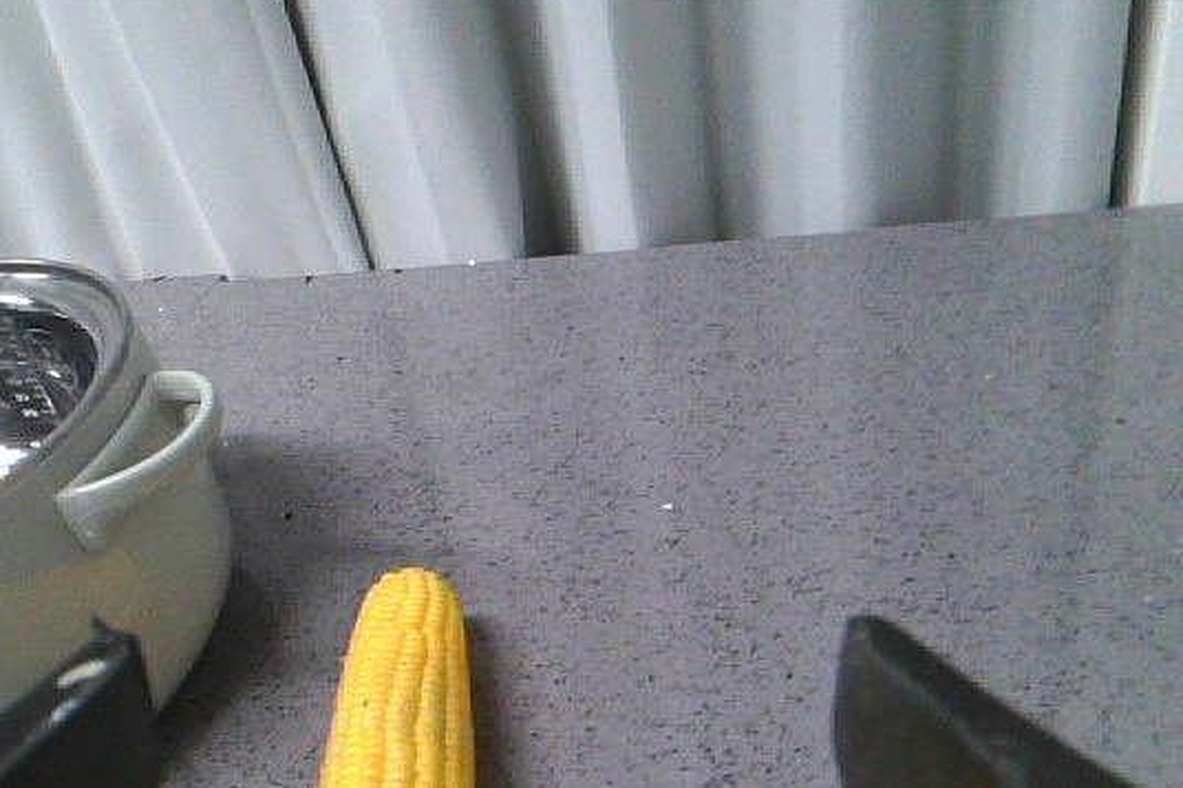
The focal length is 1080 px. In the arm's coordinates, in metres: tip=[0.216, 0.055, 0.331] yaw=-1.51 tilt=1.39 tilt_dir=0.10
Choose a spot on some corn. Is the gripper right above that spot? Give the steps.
Corn: pixel (393, 771)
Spot straight below the gripper: below the picture
Error right in the picture ≈ -0.060 m
Error up in the picture ≈ 0.136 m
Picture right, in the arm's axes = (cos(yaw), sin(yaw)) = (cos(-1.51), sin(-1.51)) = (0.061, -0.998)
Picture up, in the arm's axes = (-sin(yaw), cos(yaw)) = (0.998, 0.061)
Move = error right * picture right + error up * picture up = -0.060 * (0.061, -0.998) + 0.136 * (0.998, 0.061) = (0.132, 0.068) m
Goal = tip + move = (0.216, 0.055) + (0.132, 0.068) = (0.348, 0.123) m
Distance to move = sqrt(0.132^2 + 0.068^2) = 0.148 m
Lined up (within 0.02 m)? 0.148 >= 0.02, so no
